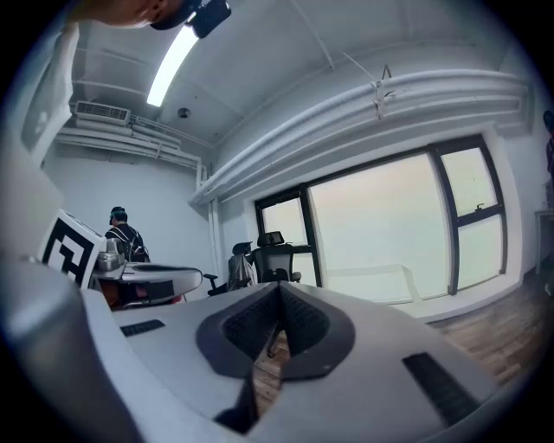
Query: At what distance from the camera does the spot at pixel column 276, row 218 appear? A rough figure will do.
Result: 7ft
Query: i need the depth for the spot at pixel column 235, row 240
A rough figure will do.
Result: 7ft
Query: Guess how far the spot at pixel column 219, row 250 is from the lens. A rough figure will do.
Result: 7ft
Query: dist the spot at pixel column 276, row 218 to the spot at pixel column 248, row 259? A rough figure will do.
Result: 3ft
